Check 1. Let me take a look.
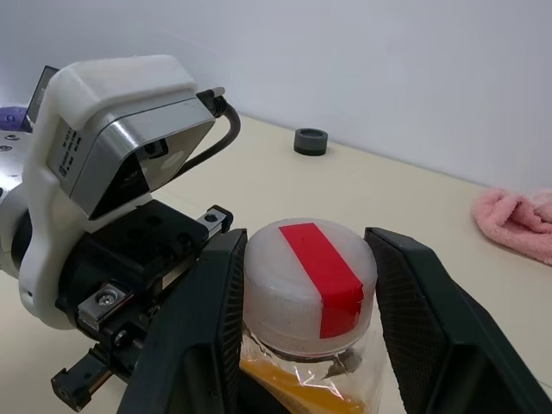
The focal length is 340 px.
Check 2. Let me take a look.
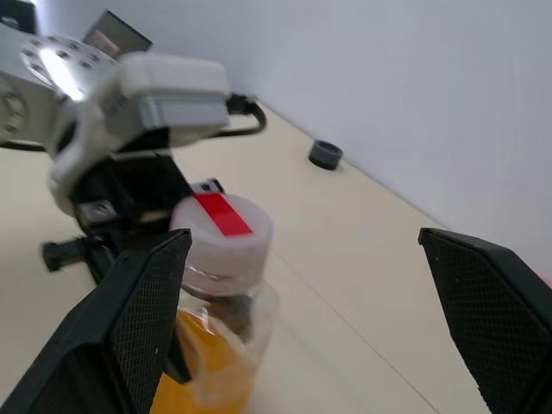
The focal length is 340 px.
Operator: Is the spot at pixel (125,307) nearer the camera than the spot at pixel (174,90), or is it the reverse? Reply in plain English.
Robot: The spot at pixel (125,307), I think.
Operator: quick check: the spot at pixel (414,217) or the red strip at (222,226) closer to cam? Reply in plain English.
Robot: Going with the red strip at (222,226).
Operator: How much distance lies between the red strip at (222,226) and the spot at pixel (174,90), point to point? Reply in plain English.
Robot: It's about 5.3cm.
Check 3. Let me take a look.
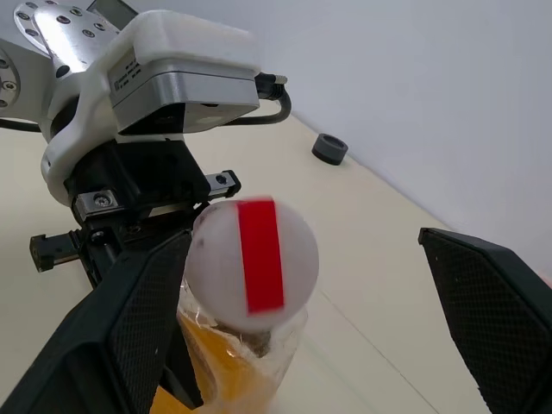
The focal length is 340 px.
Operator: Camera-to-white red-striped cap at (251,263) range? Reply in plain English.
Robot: 10.9cm, roughly.
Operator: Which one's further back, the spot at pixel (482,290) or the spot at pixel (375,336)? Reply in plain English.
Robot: The spot at pixel (375,336) is more distant.
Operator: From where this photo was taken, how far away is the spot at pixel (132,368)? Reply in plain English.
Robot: 6.4cm from the camera.
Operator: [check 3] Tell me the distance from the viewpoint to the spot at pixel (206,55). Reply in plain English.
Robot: Looks like 9.7cm.
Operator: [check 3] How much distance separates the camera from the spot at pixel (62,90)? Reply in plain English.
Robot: That's 16.2cm.
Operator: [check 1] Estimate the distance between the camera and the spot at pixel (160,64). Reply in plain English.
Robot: 10.5cm.
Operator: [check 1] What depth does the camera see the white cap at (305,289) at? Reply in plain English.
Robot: Roughly 8.0cm from the viewpoint.
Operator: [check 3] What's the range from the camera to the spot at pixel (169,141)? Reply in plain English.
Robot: 15.4cm.
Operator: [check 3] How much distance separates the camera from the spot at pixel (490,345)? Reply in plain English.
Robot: Its depth is about 7.1cm.
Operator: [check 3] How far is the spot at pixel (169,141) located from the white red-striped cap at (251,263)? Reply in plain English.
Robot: Somewhere around 7.7cm.
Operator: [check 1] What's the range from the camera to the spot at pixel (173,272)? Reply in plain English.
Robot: Estimated at 13.3cm.
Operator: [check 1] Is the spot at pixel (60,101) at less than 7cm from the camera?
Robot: No
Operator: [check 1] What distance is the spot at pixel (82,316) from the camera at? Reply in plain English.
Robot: That's 11.9cm.
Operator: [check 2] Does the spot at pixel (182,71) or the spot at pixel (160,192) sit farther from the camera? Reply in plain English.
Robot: The spot at pixel (160,192) is the farther one.
